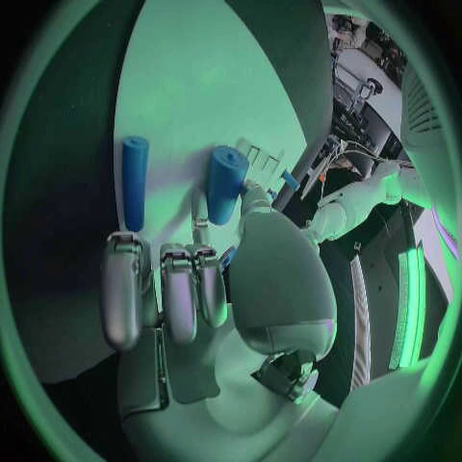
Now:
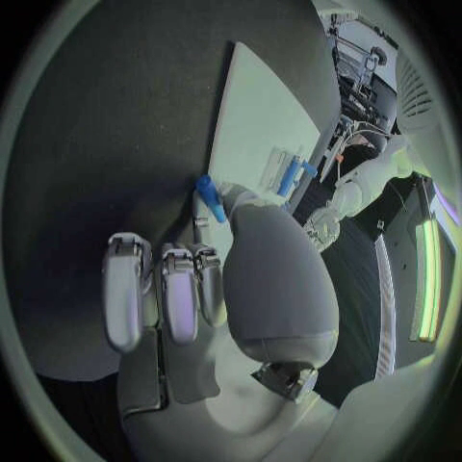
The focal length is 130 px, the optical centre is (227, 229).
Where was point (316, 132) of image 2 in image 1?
[303, 142]
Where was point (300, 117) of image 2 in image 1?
[286, 112]
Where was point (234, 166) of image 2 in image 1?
[169, 154]
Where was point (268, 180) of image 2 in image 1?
hidden
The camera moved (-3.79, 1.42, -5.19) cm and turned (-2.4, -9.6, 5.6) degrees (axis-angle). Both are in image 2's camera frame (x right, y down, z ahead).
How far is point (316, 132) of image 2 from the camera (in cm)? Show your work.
In image 1: (303, 142)
Lens distortion: too large to triangulate
Estimated depth ≈ 25.9 cm
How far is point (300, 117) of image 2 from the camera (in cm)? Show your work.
In image 1: (286, 112)
Lens distortion: too large to triangulate
Estimated depth ≈ 16.8 cm
